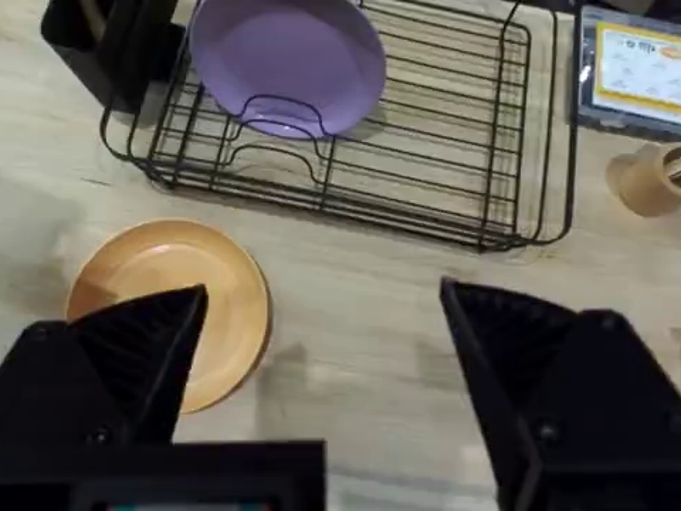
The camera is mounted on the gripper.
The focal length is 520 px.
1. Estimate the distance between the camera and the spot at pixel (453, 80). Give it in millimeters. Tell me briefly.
Around 578 mm.
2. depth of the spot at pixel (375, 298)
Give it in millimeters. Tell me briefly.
503 mm from the camera.
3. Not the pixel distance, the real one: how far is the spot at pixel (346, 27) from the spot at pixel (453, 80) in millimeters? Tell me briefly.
187 mm or so.
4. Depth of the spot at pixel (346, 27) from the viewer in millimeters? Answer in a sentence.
It's 435 mm away.
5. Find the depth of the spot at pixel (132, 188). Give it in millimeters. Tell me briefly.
Roughly 503 mm.
